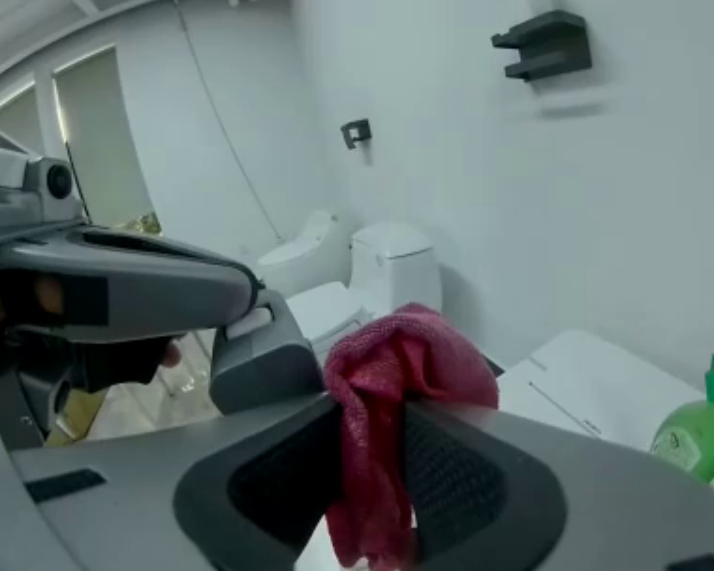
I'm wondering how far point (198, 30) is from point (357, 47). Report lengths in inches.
69.4 in
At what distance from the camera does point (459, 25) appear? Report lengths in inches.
21.3 in
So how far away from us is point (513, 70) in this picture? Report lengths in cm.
41.3 cm
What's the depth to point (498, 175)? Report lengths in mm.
669 mm
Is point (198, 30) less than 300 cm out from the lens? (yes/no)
yes
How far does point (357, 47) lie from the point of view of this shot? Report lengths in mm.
1074 mm
